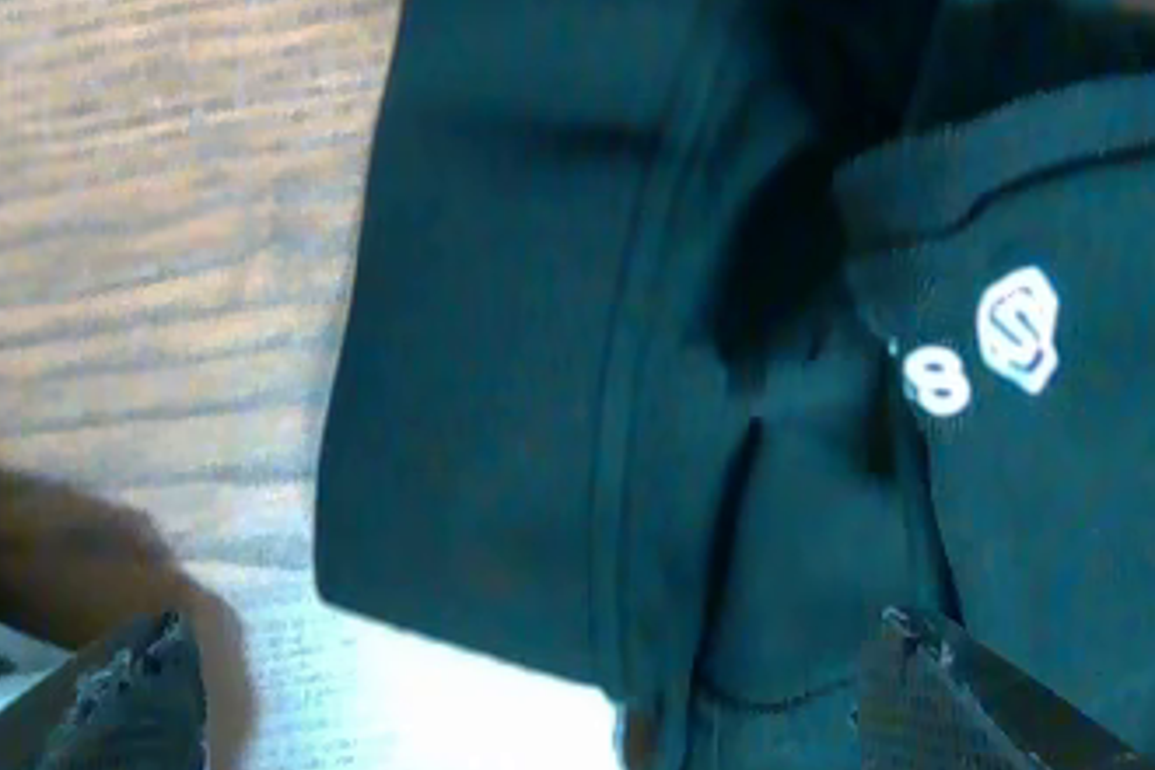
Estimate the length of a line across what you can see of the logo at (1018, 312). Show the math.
Real size ≈ 1.9 cm
Edge pixels: (1018, 271), (1018, 383)
Size in the image = 383 - 271 = 112 px
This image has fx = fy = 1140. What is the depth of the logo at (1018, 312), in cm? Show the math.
Depth = focal length × real size / size in the image = 1140 × 1.9 / 112 = 19.3 cm
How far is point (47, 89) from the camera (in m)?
0.244
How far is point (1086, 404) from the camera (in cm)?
19.2
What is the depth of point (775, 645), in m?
0.227
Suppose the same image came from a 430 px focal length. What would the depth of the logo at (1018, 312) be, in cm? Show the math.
Depth = focal length × real size / size in the image = 430 × 1.9 / 112 = 7.3 cm
